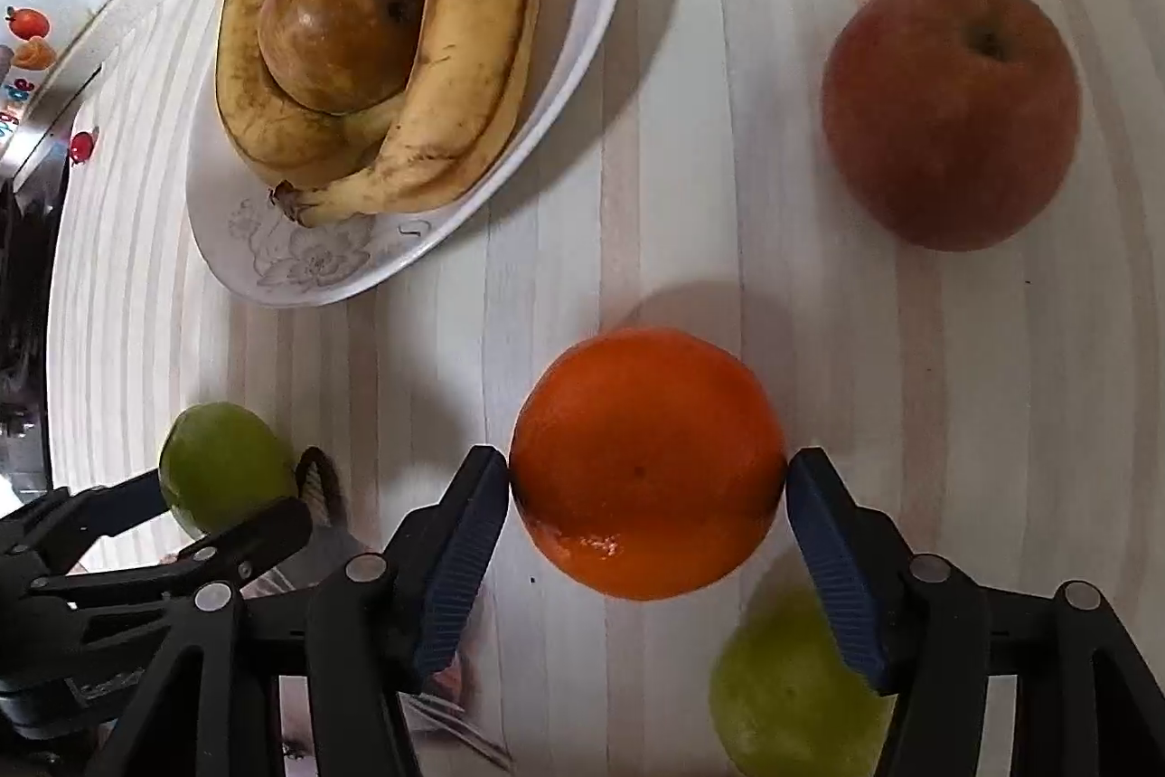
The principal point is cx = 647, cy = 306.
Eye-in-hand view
### Give me the signed offset of the red apple from the camera along each of the axes x right, y down, z forward, in inches.
(2.3, -1.6, 3.5)

